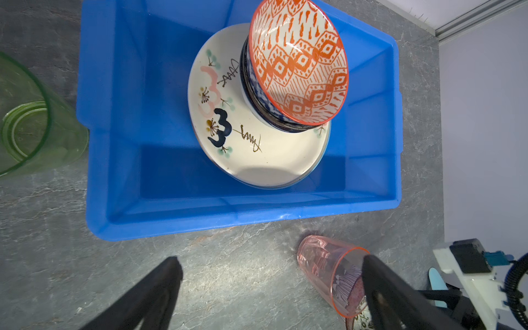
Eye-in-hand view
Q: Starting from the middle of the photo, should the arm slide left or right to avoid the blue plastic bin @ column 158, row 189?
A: right
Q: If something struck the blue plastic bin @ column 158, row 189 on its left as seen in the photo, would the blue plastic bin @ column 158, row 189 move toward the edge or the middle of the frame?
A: the middle
